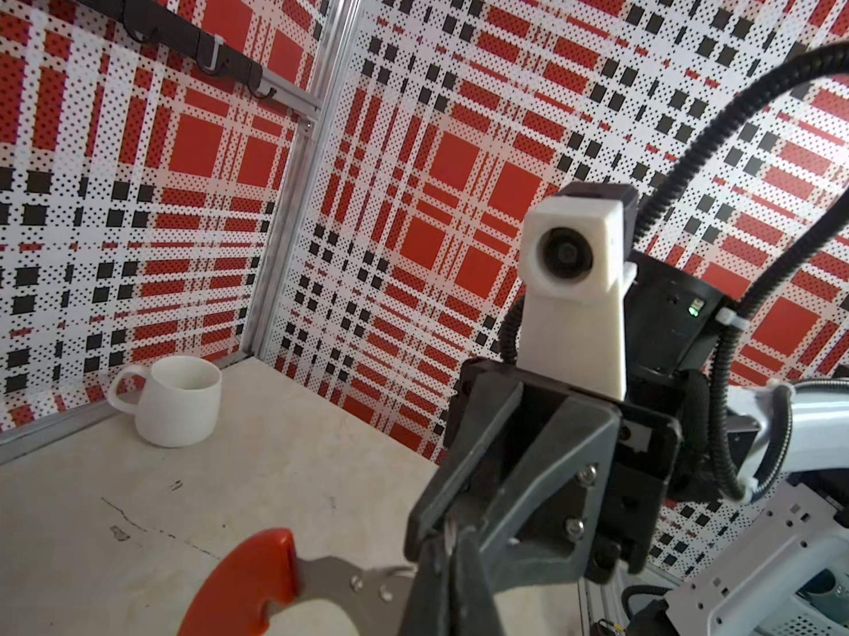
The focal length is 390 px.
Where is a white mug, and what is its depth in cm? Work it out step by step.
Location: (177, 399)
Edges: (108, 401), (220, 401)
Size in the image = 220 - 108 = 112 px
Actual size ≈ 14.5 cm
Depth = focal length × actual size / size in the image = 390 × 14.5 / 112 = 50.5 cm
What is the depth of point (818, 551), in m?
0.366
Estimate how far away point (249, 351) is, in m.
0.824
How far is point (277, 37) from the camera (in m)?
0.550
